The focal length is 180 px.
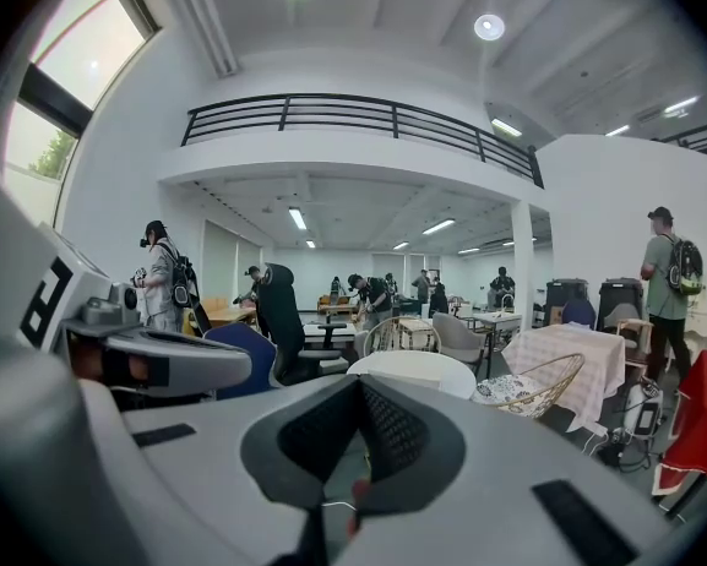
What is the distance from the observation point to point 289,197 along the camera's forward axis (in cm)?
333.5

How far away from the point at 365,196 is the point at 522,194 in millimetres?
2796

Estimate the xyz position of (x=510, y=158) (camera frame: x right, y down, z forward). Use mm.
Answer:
(2882, -2354, 2398)

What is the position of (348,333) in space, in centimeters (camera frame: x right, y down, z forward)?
(-5.7, 56.2, 200.0)

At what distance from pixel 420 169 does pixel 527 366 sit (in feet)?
7.500

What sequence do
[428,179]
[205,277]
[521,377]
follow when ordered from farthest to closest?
[205,277] → [428,179] → [521,377]

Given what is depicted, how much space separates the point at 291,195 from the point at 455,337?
3.450 metres

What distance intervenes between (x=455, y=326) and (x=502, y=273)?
344.9 cm

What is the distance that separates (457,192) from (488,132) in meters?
1.327

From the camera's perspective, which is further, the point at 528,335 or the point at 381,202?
the point at 381,202

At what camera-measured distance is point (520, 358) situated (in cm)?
95.6

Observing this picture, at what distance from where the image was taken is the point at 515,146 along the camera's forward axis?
7.817ft

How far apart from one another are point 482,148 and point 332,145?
2.525 metres

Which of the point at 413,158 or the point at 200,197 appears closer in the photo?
the point at 413,158

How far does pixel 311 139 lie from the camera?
1820mm

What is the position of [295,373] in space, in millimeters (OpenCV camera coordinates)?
(-368, 566, 1078)

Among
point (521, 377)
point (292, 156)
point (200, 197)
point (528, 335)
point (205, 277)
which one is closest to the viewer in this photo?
point (521, 377)

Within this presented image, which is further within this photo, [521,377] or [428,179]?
[428,179]

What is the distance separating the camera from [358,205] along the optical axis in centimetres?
370.6

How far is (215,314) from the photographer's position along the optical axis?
117.78 inches

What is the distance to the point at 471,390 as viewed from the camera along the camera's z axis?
0.498 metres

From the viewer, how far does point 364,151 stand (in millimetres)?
1900

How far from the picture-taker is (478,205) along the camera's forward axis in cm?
324.1
